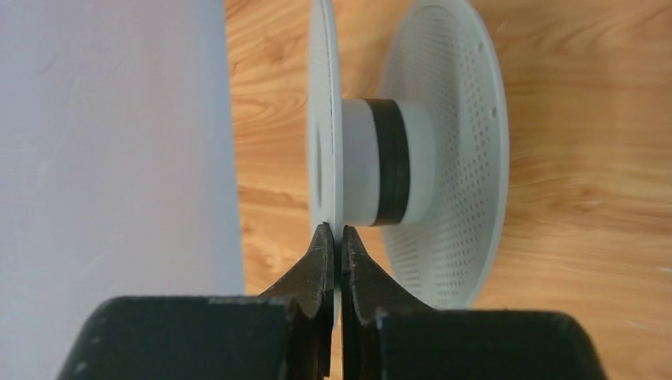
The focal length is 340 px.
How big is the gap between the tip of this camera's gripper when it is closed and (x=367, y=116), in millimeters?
79

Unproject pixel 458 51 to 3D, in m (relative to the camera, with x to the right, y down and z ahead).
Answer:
(0.058, -0.071, 0.170)

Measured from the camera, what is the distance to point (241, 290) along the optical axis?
535 millimetres

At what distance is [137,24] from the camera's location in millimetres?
416

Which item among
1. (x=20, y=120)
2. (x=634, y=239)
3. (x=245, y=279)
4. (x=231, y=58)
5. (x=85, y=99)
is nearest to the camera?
(x=634, y=239)

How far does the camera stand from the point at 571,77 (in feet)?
0.710

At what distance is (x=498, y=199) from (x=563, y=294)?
0.449 ft

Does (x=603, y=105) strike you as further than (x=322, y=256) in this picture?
Yes

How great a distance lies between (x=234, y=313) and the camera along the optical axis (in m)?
0.033

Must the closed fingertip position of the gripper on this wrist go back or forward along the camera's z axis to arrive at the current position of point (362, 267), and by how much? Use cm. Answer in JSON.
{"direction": "back", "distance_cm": 5.4}

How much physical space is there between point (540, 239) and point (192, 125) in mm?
435

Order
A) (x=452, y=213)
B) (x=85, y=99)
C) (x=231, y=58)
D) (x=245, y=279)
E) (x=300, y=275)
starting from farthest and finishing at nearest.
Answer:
(x=245, y=279)
(x=231, y=58)
(x=85, y=99)
(x=452, y=213)
(x=300, y=275)

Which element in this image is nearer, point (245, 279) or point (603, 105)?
point (603, 105)

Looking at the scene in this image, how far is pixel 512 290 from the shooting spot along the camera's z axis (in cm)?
25.6

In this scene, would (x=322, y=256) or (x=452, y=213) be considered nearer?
(x=322, y=256)

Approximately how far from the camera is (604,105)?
207 millimetres

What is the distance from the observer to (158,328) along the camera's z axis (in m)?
0.031

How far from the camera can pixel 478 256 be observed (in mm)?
164

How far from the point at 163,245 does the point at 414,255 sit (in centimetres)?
36.3

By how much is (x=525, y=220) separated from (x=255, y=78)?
13.74 inches

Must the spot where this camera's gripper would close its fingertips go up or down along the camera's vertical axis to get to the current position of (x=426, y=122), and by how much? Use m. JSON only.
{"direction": "up", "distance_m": 0.059}

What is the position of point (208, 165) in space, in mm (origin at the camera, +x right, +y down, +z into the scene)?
(-192, -40, 489)

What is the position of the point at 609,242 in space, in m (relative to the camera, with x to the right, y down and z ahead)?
(0.168, 0.031, 0.213)

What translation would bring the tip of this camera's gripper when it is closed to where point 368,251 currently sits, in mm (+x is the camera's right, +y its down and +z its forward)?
(28, 41, 195)

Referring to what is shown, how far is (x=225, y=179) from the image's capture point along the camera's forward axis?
50.7cm

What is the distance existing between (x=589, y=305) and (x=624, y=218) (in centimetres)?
6.3

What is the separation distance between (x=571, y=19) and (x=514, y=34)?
33 mm
